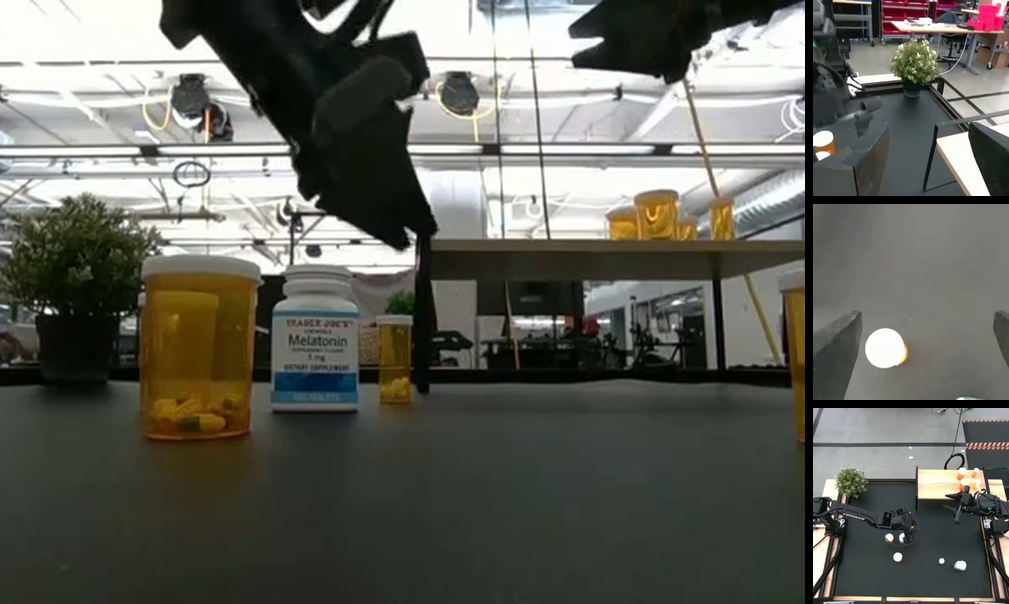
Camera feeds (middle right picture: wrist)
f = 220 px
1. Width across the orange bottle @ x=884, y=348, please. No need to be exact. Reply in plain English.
Measured across, the orange bottle @ x=884, y=348 comes to 3 cm.
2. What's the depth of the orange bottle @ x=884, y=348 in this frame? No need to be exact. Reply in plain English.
In this image, the depth of the orange bottle @ x=884, y=348 is roughly 15 cm.
